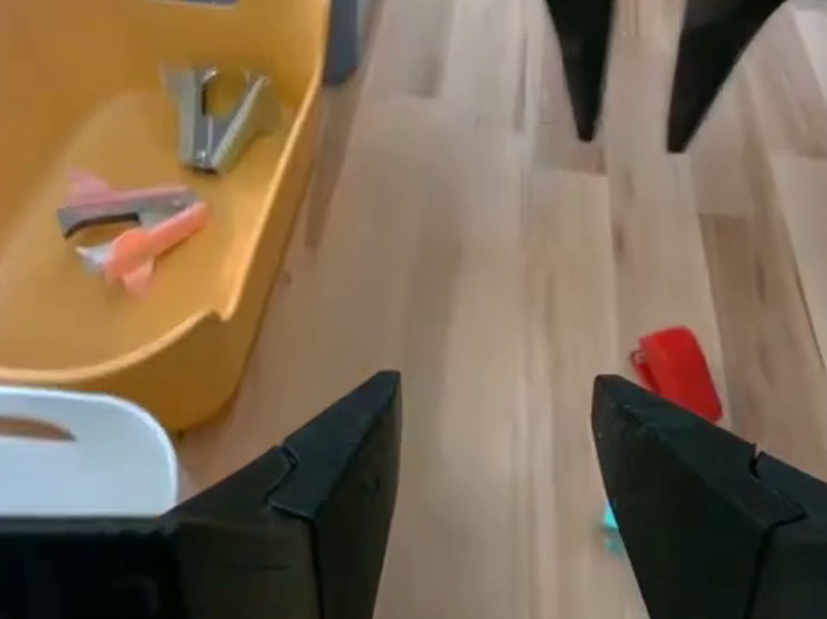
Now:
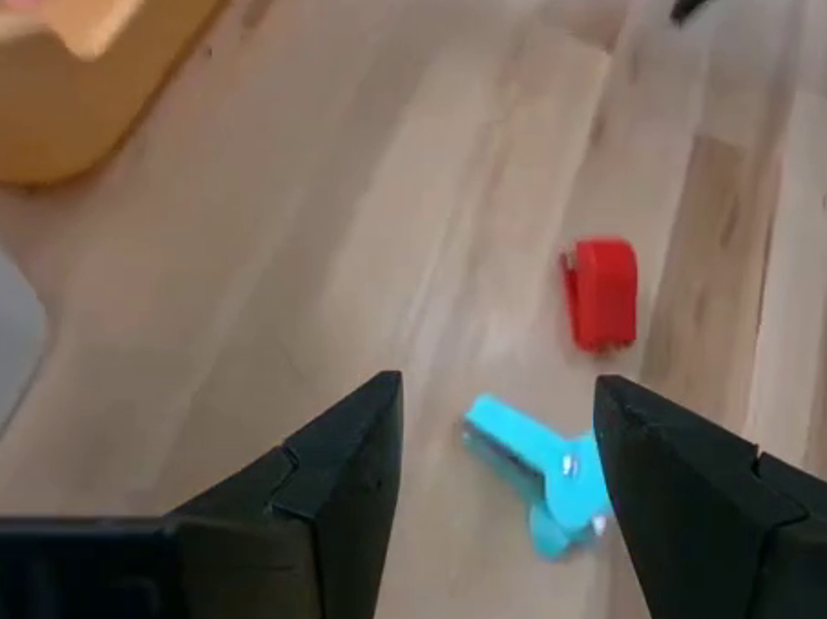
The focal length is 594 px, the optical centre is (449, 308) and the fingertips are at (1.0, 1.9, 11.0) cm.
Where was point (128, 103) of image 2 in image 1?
[246, 339]
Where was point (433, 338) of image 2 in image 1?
[547, 455]
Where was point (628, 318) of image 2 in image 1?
[709, 393]
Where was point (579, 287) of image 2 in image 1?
[655, 376]
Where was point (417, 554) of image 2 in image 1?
out of view
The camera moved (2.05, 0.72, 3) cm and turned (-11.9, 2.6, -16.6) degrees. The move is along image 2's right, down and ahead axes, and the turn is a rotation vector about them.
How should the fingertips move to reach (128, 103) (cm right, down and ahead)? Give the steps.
Match in image 1: (246, 339)
Lens distortion: small
Without the rotation = (246, 339) rotated by (11.9, -2.6, 16.6) degrees = (229, 150)
Shift in x = 229 − 128 = 101 px
Pixels from centre = 229 − 449 = -220 px
Depth = (focal length × move right − pixels from centre × move ahead) ÷ shift = (594 × 2.05 − (-220) × 3) ÷ 101 = (1217.7 − (-660)) ÷ 101 = 1877.7 ÷ 101 = 18.6 cm
Right of the camera ≈ -10.2 cm
Down from the camera ≈ -6.5 cm
Offset = (right, down, depth) − fingertips = (-10.2, -6.5, 18.6) − (1.0, 1.9, 11.0) = (-11.2, -8.4, 7.6) cm
Between the fingers? no
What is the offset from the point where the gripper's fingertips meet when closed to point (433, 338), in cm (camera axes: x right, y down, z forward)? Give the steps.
Match in image 1: (547, 455)
Lens distortion: small
Without the rotation = (547, 455) rotated by (11.9, -2.6, 16.6) degrees = (490, 347)
Shift in x = 490 − 433 = 57 px
Pixels from centre = 490 − 449 = 41 px
Depth = (focal length × move right − pixels from centre × move ahead) ÷ shift = (594 × 2.05 − 41 × 3) ÷ 57 = (1217.7 − 123) ÷ 57 = 1094.7 ÷ 57 = 19.2 cm
Right of the camera = (x − centre x) × depth ÷ focal length = (433 − 449) × 19.2 ÷ 594 = -0.5 cm
Down from the camera = (y − centre y) × depth ÷ focal length = (338 − 308) × 19.2 ÷ 594 = 1.0 cm
Offset = (right, down, depth) − fingertips = (-0.5, 1.0, 19.2) − (1.0, 1.9, 11.0) = (-1.5, -0.9, 8.2) cm
Between the fingers? no
